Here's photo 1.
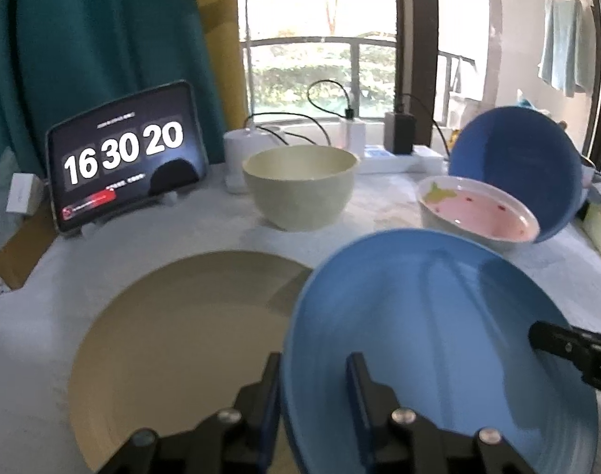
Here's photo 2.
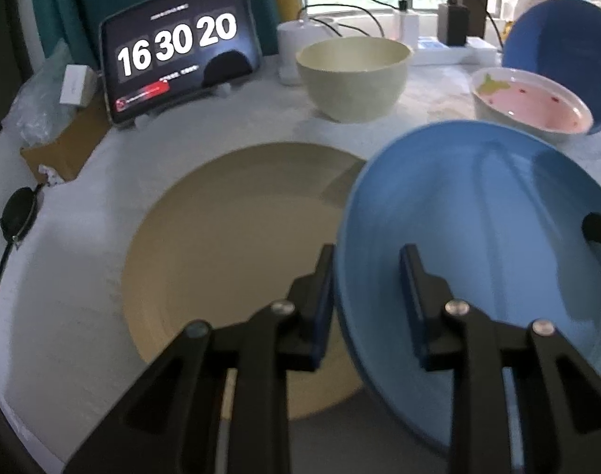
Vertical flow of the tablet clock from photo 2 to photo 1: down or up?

down

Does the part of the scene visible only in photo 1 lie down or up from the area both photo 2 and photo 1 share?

up

